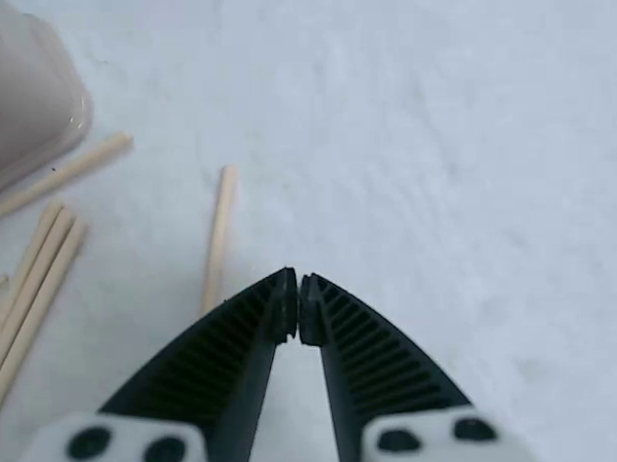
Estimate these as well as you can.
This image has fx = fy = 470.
Find the distance between the fanned chopsticks located at (33, 289) and the surface at (348, 209). [inches] A rough figure will do. Number only. Answer: 6
Find the distance between the single chopstick located at (216, 239) and the surface at (55, 105). [inches] A rough figure will do. Number only. Answer: 3
Find the distance between the surface at (370, 66) and the surface at (290, 240). [inches] A rough figure will do. Number only. Answer: 3
Find the distance between the surface at (250, 343) and the surface at (236, 80). [inches] A rough figure will do. Number only. Answer: 6
How far away from the viewer does the fanned chopsticks located at (33, 289) sit? [inches] A rough figure will do. Number only. Answer: 8
What is the distance between the camera and the surface at (250, 343)? [inches] A rough figure will do. Number only. Answer: 4
distance camera the single chopstick located at (216, 239)
[inches] A rough figure will do. Number only. Answer: 8
